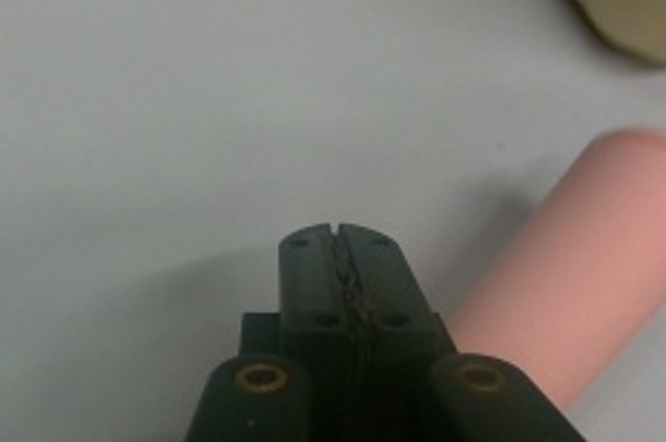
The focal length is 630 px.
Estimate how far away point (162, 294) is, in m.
0.127
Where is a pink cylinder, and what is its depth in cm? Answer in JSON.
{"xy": [627, 222], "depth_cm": 10.6}
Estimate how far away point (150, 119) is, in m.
0.143
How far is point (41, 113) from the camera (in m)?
0.141
